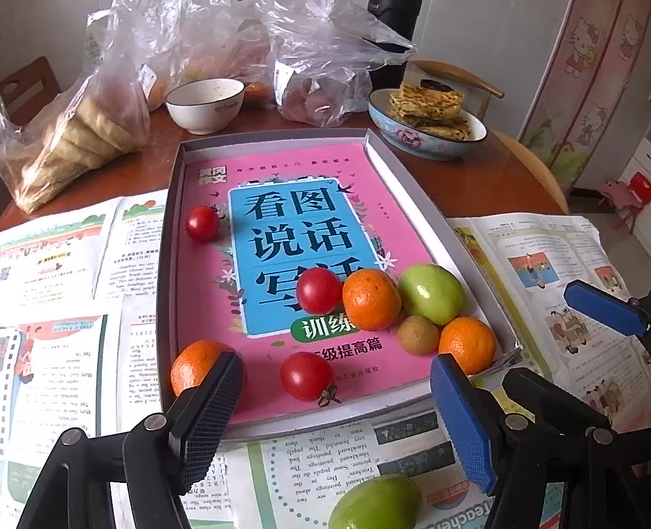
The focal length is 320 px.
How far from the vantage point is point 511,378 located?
0.377 feet

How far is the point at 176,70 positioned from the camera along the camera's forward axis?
1.248ft

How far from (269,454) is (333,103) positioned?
42.4 cm

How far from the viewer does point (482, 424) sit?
0.070 metres

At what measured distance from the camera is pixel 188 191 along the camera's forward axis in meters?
0.297

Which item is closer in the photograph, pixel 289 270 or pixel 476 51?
pixel 289 270

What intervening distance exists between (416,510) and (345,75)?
0.443m

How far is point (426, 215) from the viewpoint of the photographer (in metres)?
0.281

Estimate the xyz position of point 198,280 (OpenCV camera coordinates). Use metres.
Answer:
(-0.097, 0.012, 0.230)

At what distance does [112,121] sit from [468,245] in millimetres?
446

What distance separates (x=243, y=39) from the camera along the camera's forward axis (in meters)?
0.383

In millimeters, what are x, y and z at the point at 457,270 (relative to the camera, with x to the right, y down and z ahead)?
(109, 5, 247)

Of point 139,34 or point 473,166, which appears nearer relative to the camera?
point 139,34

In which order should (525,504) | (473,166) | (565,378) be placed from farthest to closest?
(473,166)
(565,378)
(525,504)

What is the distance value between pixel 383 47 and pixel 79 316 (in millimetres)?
513

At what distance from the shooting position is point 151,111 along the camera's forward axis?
443 mm

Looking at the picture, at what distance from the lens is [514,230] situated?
1.068 ft

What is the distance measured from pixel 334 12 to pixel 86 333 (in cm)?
49.7

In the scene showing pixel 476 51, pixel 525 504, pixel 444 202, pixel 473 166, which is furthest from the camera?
pixel 476 51

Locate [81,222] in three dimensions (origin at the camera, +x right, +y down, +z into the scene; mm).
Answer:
(-268, -48, 274)

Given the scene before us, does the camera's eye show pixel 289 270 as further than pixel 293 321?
Yes

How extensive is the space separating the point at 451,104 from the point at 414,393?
0.396m

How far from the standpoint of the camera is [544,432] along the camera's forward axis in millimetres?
62
